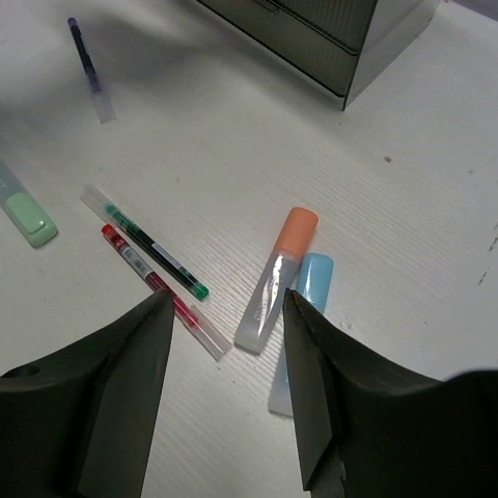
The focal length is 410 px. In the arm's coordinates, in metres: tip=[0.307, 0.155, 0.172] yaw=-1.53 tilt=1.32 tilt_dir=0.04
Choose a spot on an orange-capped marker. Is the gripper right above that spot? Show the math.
Orange-capped marker: pixel (257, 322)
Going straight down, the gripper lands at: (236, 370)
Offset right in the image ≈ 0.015 m
Offset up in the image ≈ 0.033 m
Image right, in the arm's axes = (cos(yaw), sin(yaw)) = (cos(-1.53), sin(-1.53)) = (0.041, -0.999)
Image up, in the arm's axes = (-sin(yaw), cos(yaw)) = (0.999, 0.041)
Move = offset right · image right + offset up · image up = 0.015 · (0.041, -0.999) + 0.033 · (0.999, 0.041) = (0.034, -0.014) m
Goal = tip + move = (0.307, 0.155) + (0.034, -0.014) = (0.341, 0.141) m
Distance to move = √(0.034² + (-0.014)²) = 0.037 m
Lined up (within 0.02 m)? 0.037 ≥ 0.02, so no
